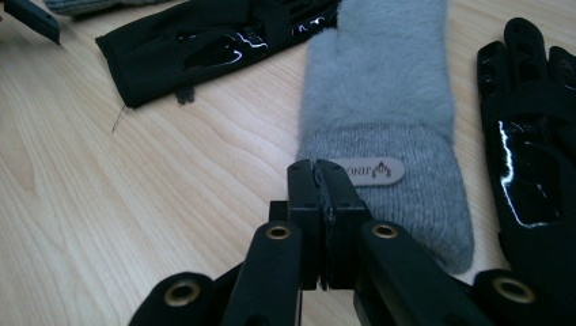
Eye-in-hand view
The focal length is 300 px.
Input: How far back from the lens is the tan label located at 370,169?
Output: The z-distance from the camera to the tan label located at 370,169 is 12.5 centimeters.
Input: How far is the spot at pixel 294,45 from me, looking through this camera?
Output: The distance between the lens and the spot at pixel 294,45 is 23.4 centimeters.
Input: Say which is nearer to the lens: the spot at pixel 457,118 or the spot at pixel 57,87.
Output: Comparing the spot at pixel 457,118 with the spot at pixel 57,87, the nearer to the camera is the spot at pixel 457,118.
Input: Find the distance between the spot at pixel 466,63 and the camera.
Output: The scene depth at the spot at pixel 466,63 is 21.7 centimeters.
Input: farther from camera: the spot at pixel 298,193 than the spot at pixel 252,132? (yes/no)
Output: no
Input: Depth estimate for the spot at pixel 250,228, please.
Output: The estimated depth of the spot at pixel 250,228 from the camera is 16.1 centimeters.
